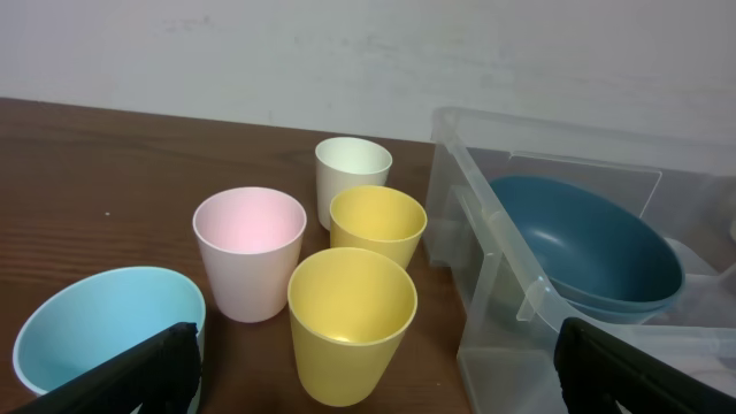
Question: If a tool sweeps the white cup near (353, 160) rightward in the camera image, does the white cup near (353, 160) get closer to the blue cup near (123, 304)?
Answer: no

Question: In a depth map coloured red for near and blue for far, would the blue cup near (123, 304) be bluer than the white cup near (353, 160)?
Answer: no

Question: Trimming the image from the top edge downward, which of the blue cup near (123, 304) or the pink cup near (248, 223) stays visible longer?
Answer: the blue cup

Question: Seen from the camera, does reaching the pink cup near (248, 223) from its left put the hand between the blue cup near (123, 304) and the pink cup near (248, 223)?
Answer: yes

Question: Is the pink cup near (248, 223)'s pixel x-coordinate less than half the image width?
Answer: yes

